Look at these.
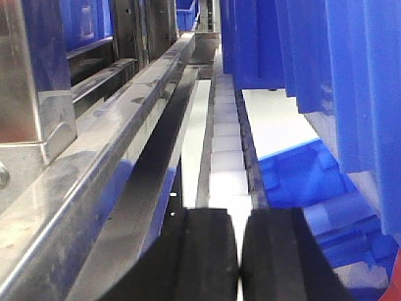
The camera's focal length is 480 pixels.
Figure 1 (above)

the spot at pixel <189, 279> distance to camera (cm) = 8.4
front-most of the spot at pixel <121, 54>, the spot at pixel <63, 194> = spot at pixel <63, 194>
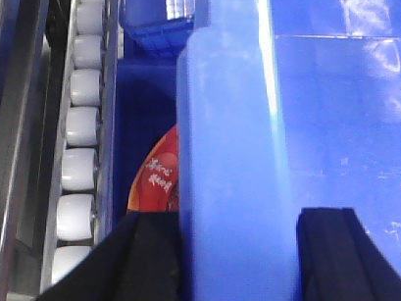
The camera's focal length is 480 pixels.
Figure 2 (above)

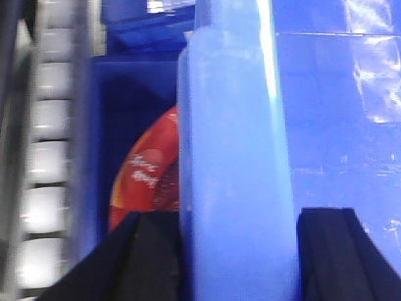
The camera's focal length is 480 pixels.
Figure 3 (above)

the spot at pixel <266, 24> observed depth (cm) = 10.7
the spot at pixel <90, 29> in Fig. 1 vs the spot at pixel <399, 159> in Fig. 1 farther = spot at pixel <90, 29> in Fig. 1
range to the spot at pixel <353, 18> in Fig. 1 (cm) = 21.5
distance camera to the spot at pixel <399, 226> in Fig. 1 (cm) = 20.4
